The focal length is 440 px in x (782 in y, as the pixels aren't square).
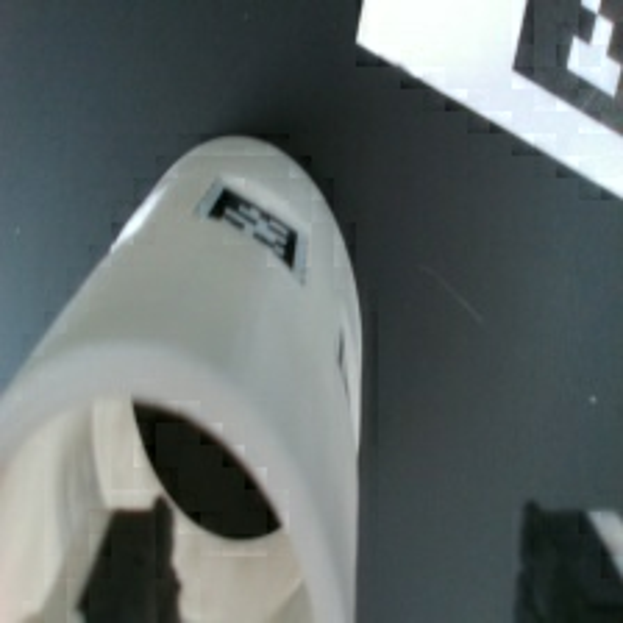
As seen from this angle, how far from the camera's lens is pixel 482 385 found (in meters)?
0.164

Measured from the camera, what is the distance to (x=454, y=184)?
6.11 inches

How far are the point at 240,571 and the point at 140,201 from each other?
8.2 cm

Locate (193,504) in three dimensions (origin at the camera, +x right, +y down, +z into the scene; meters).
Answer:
(-0.046, 0.042, 0.165)

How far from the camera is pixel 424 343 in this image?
0.162 metres

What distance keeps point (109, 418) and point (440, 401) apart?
4.47 inches

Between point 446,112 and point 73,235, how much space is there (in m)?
0.132

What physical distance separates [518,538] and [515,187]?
7.6 centimetres

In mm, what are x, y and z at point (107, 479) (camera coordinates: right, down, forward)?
(-61, 28, 129)

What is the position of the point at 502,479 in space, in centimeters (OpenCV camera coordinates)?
(7.1, 3.7, 16.9)

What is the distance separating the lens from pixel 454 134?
15.3 centimetres

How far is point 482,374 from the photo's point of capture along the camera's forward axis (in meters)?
0.163

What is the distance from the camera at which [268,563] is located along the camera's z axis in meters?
0.160

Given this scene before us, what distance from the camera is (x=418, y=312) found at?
0.160m

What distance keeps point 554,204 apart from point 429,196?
0.146 ft

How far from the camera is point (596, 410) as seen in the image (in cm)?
16.6

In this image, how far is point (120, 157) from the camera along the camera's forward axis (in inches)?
5.98

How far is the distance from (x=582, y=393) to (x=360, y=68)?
10.7cm
